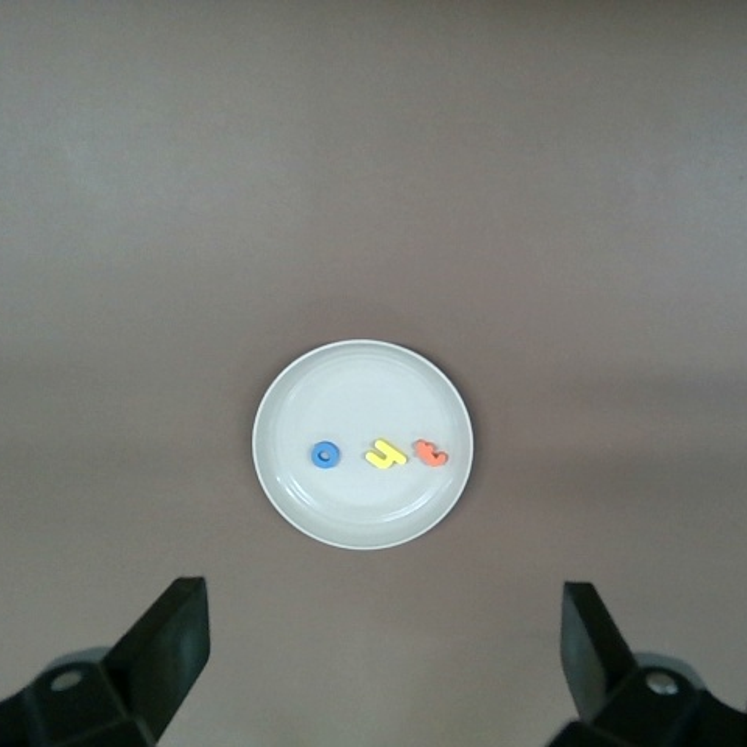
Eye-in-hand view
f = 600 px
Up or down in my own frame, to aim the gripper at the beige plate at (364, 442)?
Shift down.
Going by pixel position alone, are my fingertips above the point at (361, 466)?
No.
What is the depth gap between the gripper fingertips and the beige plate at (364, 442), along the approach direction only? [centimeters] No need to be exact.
Looks like 40 centimeters.
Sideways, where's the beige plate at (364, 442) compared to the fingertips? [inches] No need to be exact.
Best guess: 2 inches to the left.
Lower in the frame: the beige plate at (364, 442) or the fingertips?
In the frame, the fingertips appear lower than the beige plate at (364, 442).
